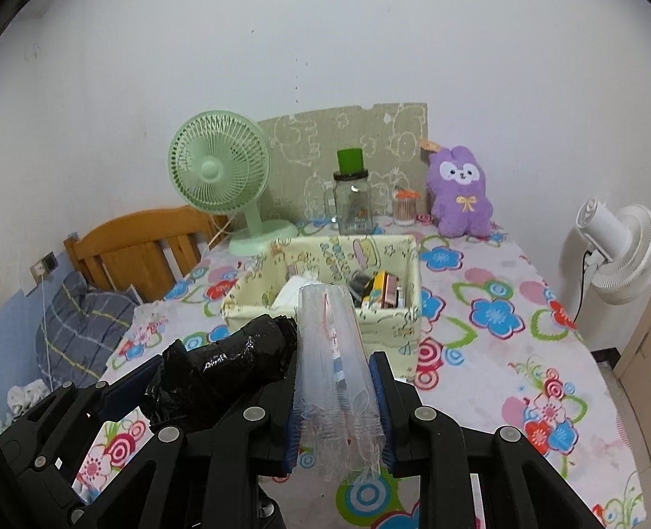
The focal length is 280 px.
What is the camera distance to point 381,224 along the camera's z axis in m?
0.643

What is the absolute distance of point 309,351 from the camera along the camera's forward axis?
0.106m

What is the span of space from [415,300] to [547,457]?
203 millimetres

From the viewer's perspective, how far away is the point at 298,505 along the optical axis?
16.8cm

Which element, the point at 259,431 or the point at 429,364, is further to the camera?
the point at 429,364

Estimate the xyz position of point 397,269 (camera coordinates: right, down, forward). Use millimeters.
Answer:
(94, 6, 363)

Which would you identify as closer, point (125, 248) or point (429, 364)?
point (429, 364)

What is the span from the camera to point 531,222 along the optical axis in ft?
2.050

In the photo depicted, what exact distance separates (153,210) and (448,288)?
865 mm

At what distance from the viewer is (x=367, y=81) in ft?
1.806

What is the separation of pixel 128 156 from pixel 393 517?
41.96 inches

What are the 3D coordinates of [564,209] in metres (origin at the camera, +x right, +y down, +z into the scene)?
(0.674, -0.177, 0.577)

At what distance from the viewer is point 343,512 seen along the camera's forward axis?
0.158 meters

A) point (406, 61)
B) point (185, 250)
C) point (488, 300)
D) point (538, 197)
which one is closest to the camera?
point (488, 300)

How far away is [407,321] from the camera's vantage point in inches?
8.82

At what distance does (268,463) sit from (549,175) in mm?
837

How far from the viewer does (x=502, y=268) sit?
1.371ft

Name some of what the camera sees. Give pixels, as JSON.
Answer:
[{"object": "white fan", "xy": [615, 255]}, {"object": "clear packet", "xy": [334, 356]}]
